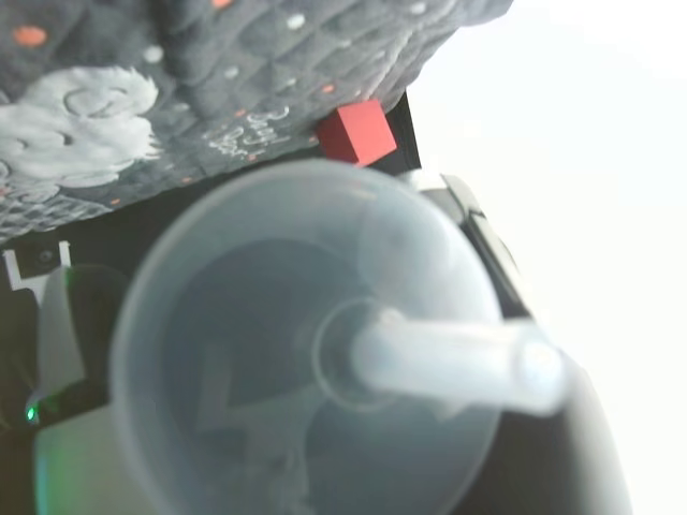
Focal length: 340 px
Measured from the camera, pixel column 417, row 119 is 37 centimetres away.
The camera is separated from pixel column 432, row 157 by 39 centimetres.
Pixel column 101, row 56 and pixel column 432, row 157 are 32 centimetres apart.
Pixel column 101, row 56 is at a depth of 12 centimetres.
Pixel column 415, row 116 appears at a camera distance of 37 centimetres.
